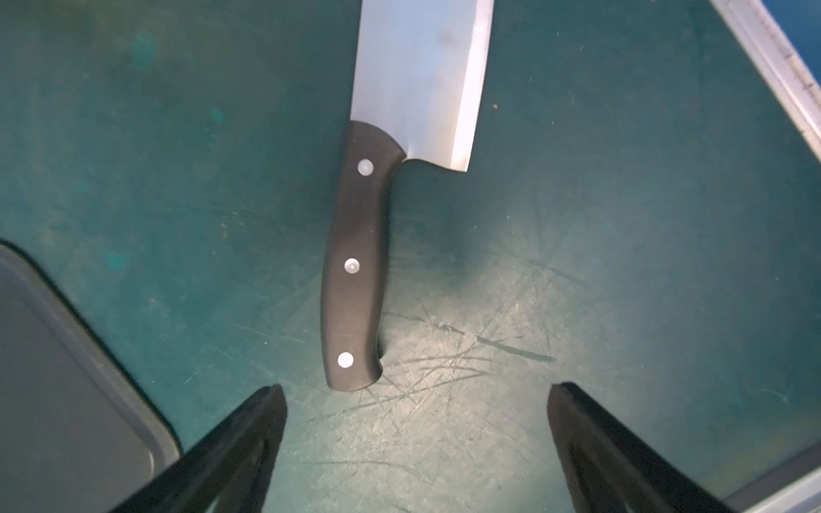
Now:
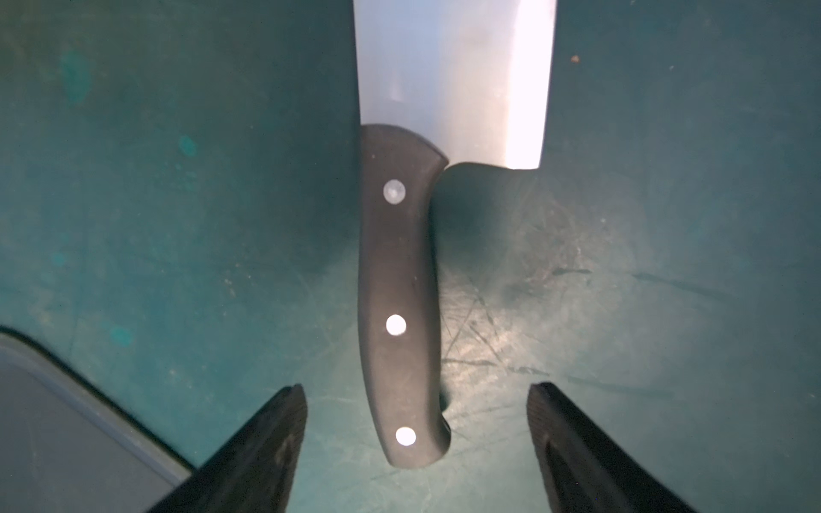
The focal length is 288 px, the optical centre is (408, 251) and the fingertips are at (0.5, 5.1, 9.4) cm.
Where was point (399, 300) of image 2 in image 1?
[357, 247]
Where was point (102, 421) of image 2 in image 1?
[72, 340]
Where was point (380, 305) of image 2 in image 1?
[343, 249]
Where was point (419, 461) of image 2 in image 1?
[353, 384]
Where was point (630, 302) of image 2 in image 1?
[524, 280]
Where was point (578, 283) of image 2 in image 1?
[489, 261]
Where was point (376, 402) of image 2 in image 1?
[326, 327]
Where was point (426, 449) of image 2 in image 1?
[361, 375]
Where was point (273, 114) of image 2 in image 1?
[288, 104]
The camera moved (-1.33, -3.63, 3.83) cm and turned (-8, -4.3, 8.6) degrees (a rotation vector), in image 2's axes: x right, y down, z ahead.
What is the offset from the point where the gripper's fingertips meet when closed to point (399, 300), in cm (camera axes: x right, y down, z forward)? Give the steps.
Same point in image 1: (357, 247)
Lens distortion: small
Corrected for the turn = (357, 247) rotated by (8, 4.3, -8.6) degrees = (376, 213)
Parallax in y = 213 - 300 = -87 px
Pixels from centre = 213 - 251 = -38 px
Depth = (focal length × move down - pixels from centre × move ahead) / parallax = (288 × (-3.63) - (-38) × 3.83) / (-87) = (-1045.44 - (-145.54)) / (-87) = -899.9 / (-87) = 10.3 cm
Right of the camera = (x - centre x) × depth / focal length = (399 - 408) × 10.3 / 288 = -0.3 cm
Down from the camera = (y - centre y) × depth / focal length = (300 - 251) × 10.3 / 288 = 1.8 cm
From the fingertips = (right, down, depth) - fingertips = (-0.3, 1.8, 10.3) - (0.5, 5.1, 9.4) = (-0.8, -3.3, 0.9) cm
Between the fingers? no
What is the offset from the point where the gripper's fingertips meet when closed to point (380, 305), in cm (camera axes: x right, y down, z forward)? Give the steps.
Same point in image 1: (343, 249)
Lens distortion: small
Corrected for the turn = (343, 249) rotated by (8, 4.3, -8.6) degrees = (362, 217)
Parallax in y = 217 - 305 = -88 px
Pixels from centre = 217 - 251 = -34 px
Depth = (focal length × move down - pixels from centre × move ahead) / parallax = (288 × (-3.63) - (-34) × 3.83) / (-88) = (-1045.44 - (-130.22)) / (-88) = -915.22 / (-88) = 10.4 cm
Right of the camera = (x - centre x) × depth / focal length = (380 - 408) × 10.4 / 288 = -1.0 cm
Down from the camera = (y - centre y) × depth / focal length = (305 - 251) × 10.4 / 288 = 2.0 cm
From the fingertips = (right, down, depth) - fingertips = (-1.0, 2.0, 10.4) - (0.5, 5.1, 9.4) = (-1.5, -3.1, 1.0) cm
Between the fingers? no
